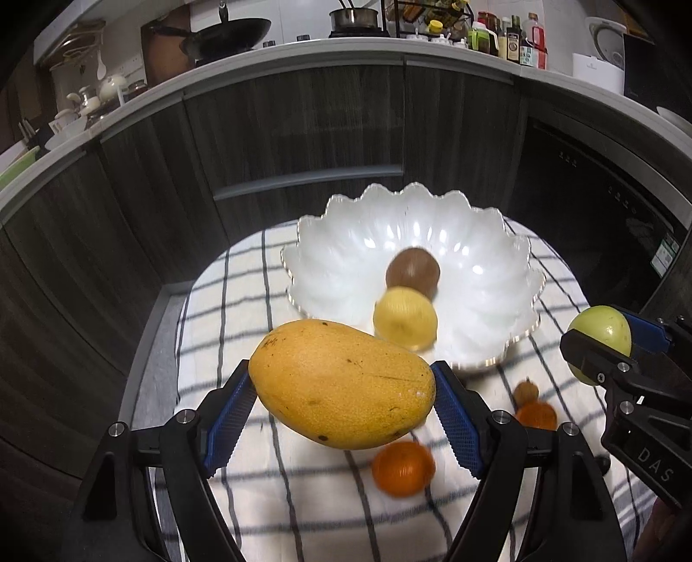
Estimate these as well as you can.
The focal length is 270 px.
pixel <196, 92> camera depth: 0.471 meters.
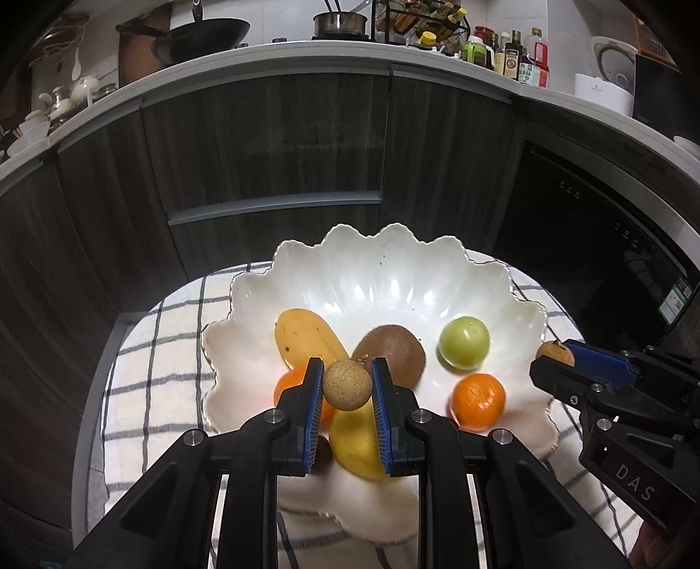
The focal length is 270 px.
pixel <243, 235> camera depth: 0.687 meters.
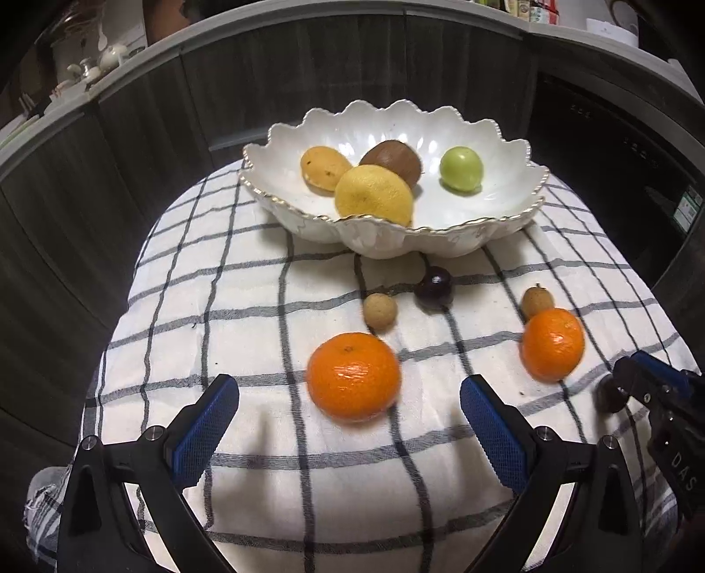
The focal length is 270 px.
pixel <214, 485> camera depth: 0.114 meters.
